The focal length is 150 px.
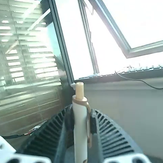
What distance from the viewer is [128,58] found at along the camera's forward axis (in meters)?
0.883

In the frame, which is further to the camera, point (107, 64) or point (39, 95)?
point (107, 64)

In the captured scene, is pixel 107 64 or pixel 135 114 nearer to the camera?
pixel 135 114

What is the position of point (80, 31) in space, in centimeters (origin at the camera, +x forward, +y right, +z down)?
(73.7, -0.4, -24.0)

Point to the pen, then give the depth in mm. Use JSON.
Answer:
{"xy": [79, 125], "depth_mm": 126}

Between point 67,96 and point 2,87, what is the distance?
26.5 cm

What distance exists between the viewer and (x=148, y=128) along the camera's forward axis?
0.479 meters

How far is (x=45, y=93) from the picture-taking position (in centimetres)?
67.1

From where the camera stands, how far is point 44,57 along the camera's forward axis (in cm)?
67.6

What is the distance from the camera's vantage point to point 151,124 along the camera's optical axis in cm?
46.8

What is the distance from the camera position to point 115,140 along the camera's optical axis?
3.48 inches

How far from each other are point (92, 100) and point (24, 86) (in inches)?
11.09

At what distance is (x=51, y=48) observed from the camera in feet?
2.264

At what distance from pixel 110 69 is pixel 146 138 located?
0.431 metres

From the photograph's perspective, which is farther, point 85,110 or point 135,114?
point 135,114

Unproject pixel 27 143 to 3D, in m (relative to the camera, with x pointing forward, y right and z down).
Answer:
(0.087, -0.030, 0.034)

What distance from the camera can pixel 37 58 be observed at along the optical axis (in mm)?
660

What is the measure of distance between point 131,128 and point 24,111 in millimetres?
416
